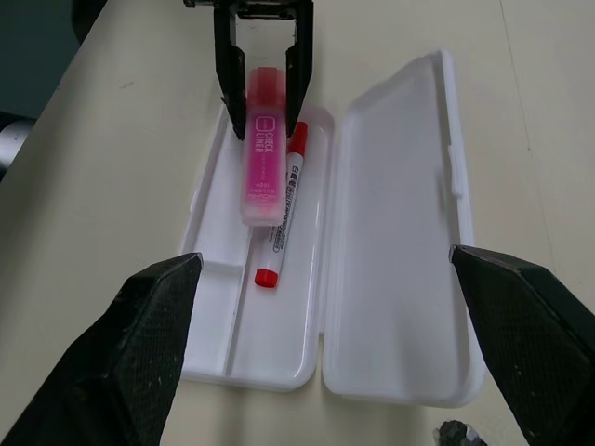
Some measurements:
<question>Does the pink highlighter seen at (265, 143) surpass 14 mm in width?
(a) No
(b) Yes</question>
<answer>(b)</answer>
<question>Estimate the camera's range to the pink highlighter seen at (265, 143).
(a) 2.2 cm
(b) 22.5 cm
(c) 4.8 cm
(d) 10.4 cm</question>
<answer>(b)</answer>
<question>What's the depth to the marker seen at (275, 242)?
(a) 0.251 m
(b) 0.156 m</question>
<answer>(a)</answer>
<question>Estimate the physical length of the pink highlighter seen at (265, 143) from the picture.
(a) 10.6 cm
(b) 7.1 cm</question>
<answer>(a)</answer>
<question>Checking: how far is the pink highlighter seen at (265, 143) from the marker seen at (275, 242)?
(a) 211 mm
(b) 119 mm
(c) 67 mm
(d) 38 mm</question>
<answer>(c)</answer>
